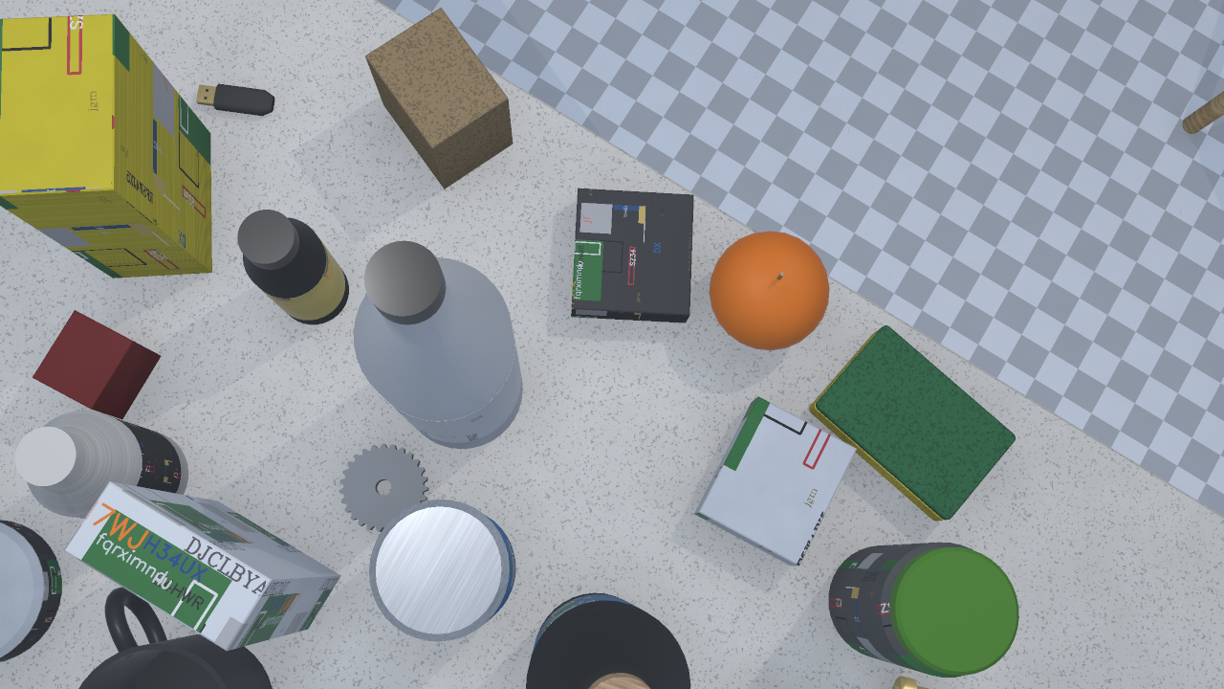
In terms of distance to the camera, between the box @ (775, 481) and the bottle @ (96, 459) the larger belongs to the box.
Compared with the surface at (377, 317), the surface at (840, 344) is farther from the lens by 239 mm.
Along the camera's viewing axis, the surface at (722, 74) is 1798 mm out.
The mug @ (166, 663) has a depth from the camera of 719 mm.
From where the picture was taken, the surface at (456, 503) is about 642 mm away.
The surface at (272, 201) has a depth from the camera of 777 mm.
Seen from the camera, the surface at (448, 493) lies at a depth of 749 mm.
The vector from the box @ (775, 481) to the bottle @ (96, 459) has a length of 384 mm.
